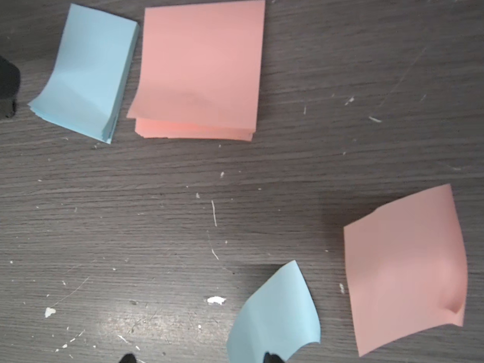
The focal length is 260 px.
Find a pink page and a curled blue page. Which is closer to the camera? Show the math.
Pink page: pixel (403, 246), depth ≈ 15.0 cm
Curled blue page: pixel (275, 325), depth ≈ 17.3 cm
Comparison: 15.0 < 17.3
Closer: pink page
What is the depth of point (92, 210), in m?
0.196
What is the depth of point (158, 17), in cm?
17.4
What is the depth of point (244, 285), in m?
0.178
